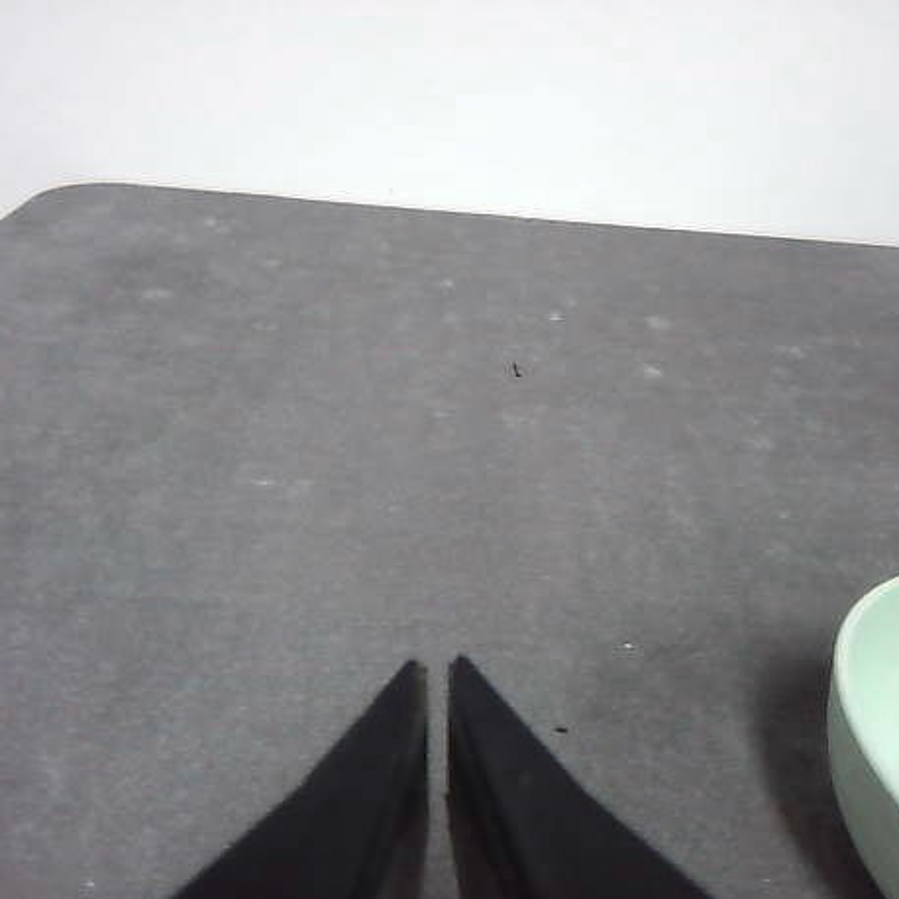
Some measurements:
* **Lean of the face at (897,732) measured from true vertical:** 32°
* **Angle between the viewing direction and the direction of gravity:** 59°
